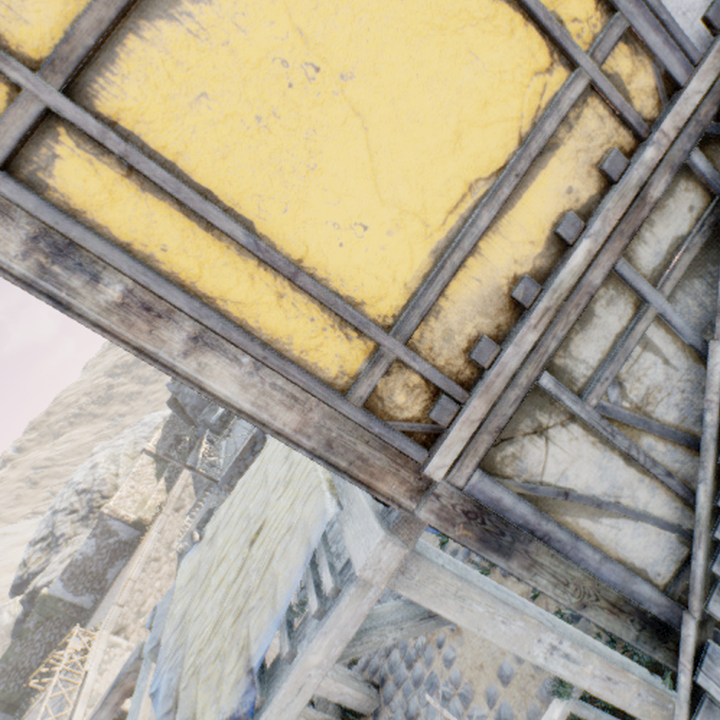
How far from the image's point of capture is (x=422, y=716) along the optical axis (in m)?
5.51

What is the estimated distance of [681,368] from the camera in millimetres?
2745

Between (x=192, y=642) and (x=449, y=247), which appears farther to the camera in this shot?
(x=192, y=642)

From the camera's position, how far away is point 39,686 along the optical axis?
90.8ft

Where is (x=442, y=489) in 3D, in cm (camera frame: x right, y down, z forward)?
(45, 69, 249)

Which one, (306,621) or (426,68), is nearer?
(426,68)

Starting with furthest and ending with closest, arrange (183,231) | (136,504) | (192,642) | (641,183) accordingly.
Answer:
(136,504), (192,642), (641,183), (183,231)

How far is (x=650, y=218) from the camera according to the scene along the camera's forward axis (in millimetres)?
2507

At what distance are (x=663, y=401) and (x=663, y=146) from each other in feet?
4.91

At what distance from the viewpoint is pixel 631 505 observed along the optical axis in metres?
2.84

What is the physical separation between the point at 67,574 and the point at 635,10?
39275 mm

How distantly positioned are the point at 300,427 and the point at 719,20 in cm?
320

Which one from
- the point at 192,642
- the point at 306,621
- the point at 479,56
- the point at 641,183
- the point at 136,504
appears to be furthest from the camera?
the point at 136,504

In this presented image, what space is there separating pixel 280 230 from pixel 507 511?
76.1 inches

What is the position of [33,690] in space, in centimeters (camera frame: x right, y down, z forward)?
(-2035, 2062, 3146)

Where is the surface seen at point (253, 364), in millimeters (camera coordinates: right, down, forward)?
(-495, 13, 2208)

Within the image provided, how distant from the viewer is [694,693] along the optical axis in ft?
9.89

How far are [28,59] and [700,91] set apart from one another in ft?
10.7

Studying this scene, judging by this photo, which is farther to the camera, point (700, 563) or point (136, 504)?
point (136, 504)

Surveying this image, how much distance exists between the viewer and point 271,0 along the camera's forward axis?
6.36 ft

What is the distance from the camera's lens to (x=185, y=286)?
2080 millimetres

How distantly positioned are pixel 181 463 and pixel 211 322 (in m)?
22.0

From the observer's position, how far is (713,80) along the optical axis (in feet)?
7.92
